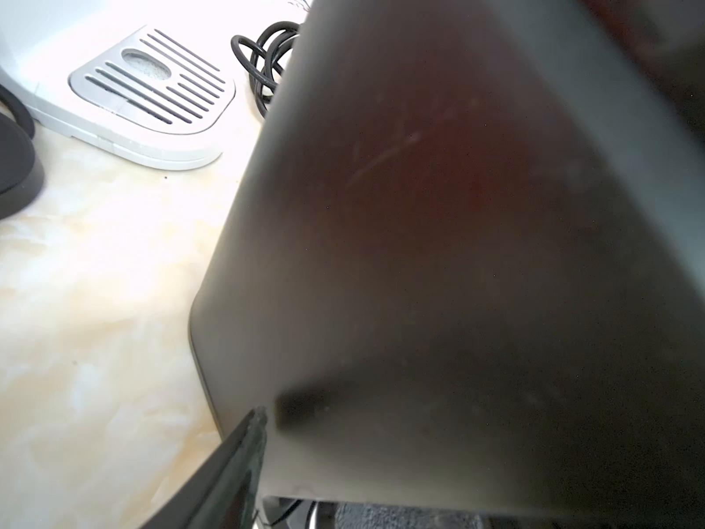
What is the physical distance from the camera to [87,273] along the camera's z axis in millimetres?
159

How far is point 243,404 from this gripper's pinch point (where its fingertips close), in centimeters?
5.3

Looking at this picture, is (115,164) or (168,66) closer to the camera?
(115,164)

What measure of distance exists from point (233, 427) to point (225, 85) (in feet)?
0.732

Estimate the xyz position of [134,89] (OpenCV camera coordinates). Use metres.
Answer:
(-0.136, -0.103, 0.191)

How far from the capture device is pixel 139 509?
133 mm

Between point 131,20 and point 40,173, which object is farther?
point 131,20

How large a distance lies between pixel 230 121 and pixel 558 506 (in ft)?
0.814

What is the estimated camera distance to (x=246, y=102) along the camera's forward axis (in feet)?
0.880

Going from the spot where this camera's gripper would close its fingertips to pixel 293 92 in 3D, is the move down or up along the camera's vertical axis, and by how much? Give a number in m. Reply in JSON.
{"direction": "up", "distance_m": 0.084}

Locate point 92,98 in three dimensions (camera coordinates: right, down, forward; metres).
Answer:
(-0.146, -0.088, 0.174)

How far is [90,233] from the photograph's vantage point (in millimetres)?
167

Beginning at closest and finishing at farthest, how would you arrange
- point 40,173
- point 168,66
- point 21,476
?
point 21,476
point 40,173
point 168,66

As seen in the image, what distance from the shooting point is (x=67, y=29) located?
176 millimetres

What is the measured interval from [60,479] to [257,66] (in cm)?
29.5

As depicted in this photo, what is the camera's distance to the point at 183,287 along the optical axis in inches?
7.03

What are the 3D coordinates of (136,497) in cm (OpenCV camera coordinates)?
(-9.2, 9.4, 13.4)

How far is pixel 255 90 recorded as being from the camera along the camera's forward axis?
0.255 meters

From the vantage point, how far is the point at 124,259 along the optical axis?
170 millimetres

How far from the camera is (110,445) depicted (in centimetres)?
13.7

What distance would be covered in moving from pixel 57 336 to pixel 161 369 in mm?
45

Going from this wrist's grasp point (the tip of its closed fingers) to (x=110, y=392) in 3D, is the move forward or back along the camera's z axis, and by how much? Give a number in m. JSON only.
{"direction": "forward", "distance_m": 0.048}

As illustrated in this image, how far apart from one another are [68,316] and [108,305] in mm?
15

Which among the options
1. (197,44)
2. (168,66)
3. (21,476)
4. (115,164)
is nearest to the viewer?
(21,476)

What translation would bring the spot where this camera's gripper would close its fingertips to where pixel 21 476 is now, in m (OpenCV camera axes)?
(-0.132, 0.027, 0.026)
